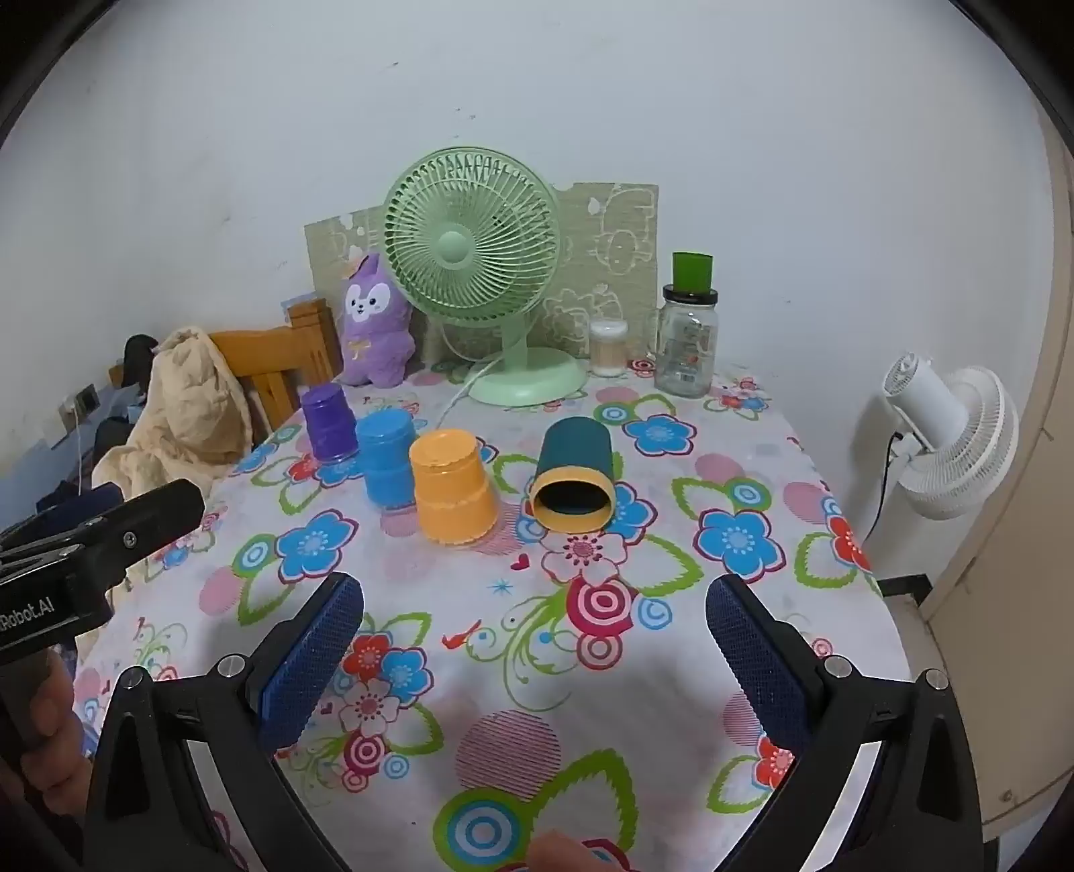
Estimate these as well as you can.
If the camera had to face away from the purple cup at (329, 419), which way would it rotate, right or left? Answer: right
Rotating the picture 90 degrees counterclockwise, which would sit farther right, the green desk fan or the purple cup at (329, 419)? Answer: the purple cup
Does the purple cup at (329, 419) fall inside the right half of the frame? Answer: no
